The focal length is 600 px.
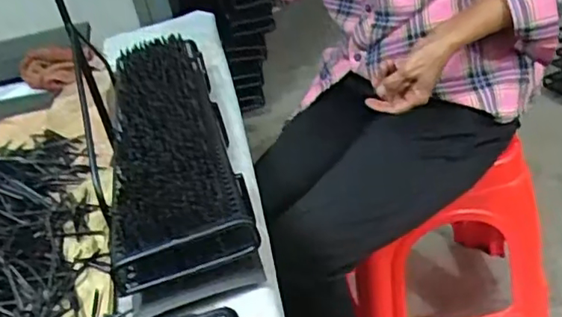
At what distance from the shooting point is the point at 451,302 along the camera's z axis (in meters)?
1.44

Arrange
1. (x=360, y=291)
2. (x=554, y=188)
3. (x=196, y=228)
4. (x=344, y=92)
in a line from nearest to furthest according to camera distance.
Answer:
1. (x=196, y=228)
2. (x=344, y=92)
3. (x=360, y=291)
4. (x=554, y=188)

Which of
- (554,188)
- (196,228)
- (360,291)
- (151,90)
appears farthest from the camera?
(554,188)

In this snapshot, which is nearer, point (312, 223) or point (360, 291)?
point (312, 223)

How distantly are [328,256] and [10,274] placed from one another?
43.0 centimetres

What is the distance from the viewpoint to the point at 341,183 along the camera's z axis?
885mm

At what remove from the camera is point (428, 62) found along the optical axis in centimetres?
82.8

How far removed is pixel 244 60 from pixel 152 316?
1.70 m

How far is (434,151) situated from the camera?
90.0 cm

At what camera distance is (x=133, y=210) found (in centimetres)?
61.5

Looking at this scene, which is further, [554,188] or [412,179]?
[554,188]

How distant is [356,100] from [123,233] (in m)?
0.49

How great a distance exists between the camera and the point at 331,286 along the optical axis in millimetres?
916

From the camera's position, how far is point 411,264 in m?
1.49

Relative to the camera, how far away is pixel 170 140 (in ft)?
2.37

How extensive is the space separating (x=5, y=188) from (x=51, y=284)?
0.22 m

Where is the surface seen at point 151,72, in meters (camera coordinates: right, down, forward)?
(-0.202, -0.135, 0.933)

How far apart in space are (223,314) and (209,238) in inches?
4.86

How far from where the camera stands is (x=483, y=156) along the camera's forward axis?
94.3 cm

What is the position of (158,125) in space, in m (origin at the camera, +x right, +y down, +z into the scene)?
(-0.156, -0.041, 0.763)

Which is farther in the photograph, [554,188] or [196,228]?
[554,188]

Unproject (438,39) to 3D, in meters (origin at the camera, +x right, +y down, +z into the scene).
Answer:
(0.218, -0.165, 0.829)

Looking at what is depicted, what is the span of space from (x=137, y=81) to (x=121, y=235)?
1.259 ft
